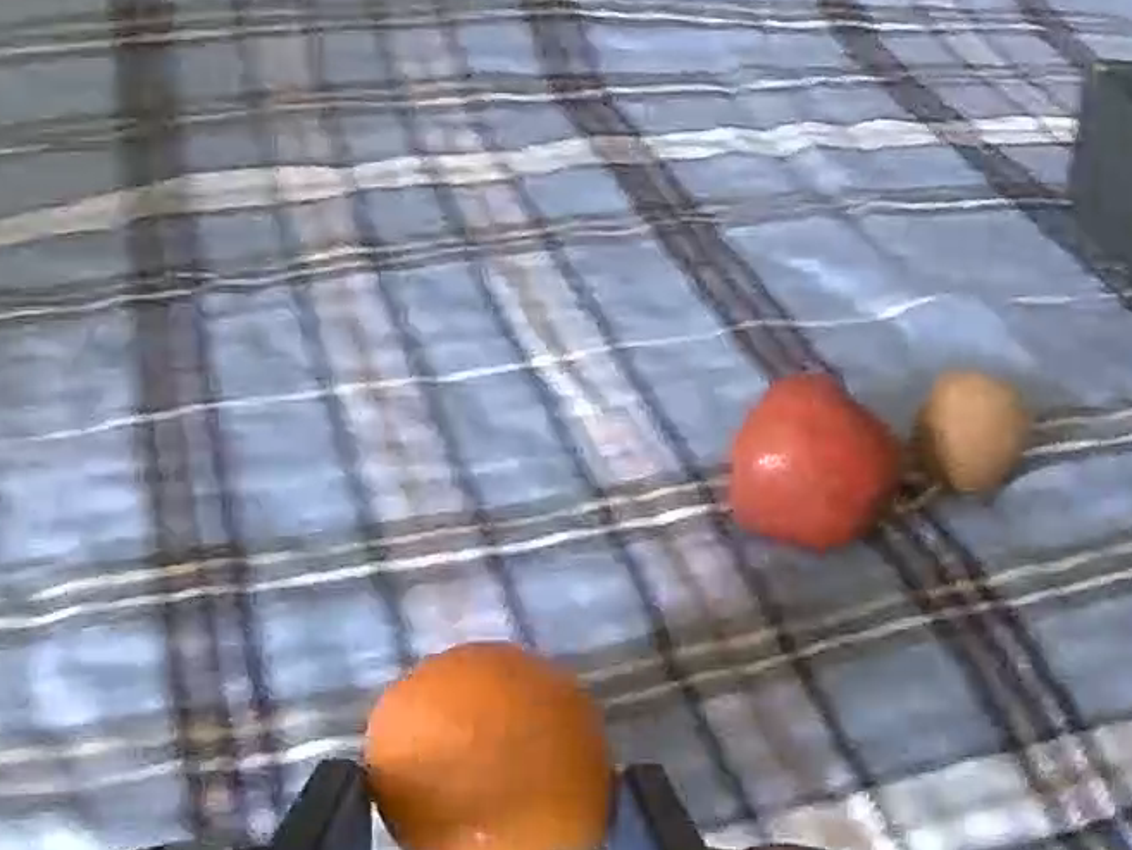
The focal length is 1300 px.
What's the range from the camera to the red round fruit @ (815, 466)? Give it in m. Answer: 0.214 meters
The tan round fruit @ (969, 428) and the orange @ (490, 754): which of them is farther from the lens? Answer: The tan round fruit
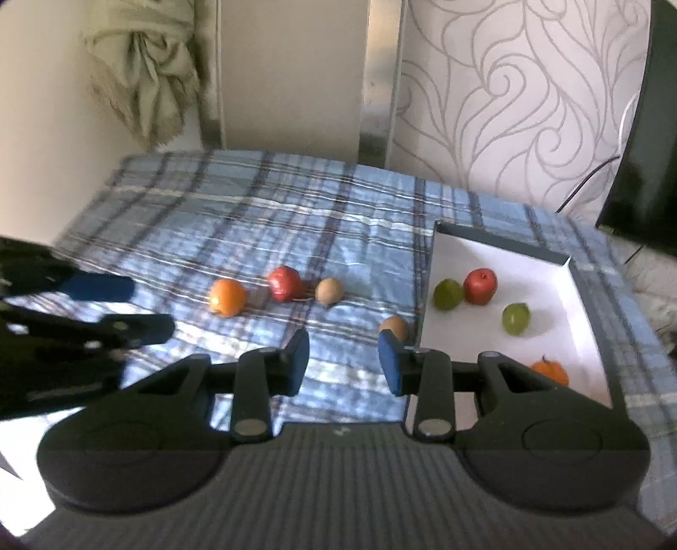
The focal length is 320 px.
What's the range from the camera to the red fruit @ (285, 283)? Give it in m. Answer: 0.263 meters
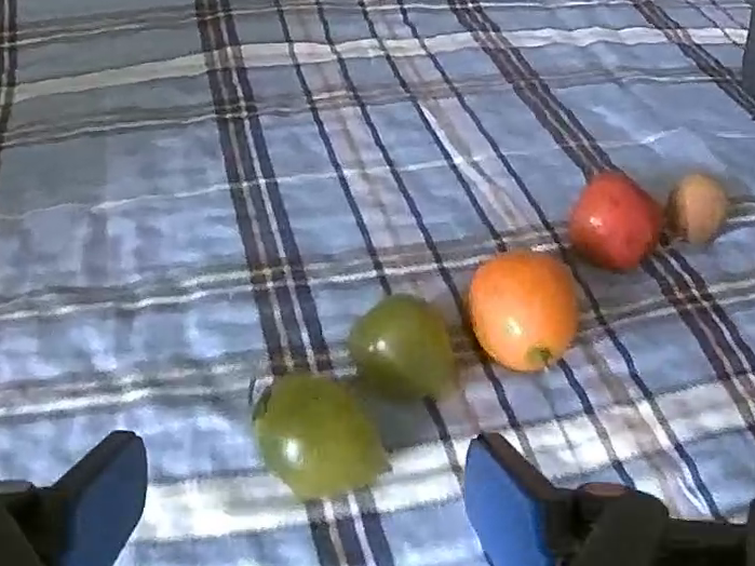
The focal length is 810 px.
What's the range from the camera to the red apple @ (618, 219)? Give it in m. Answer: 0.237 meters
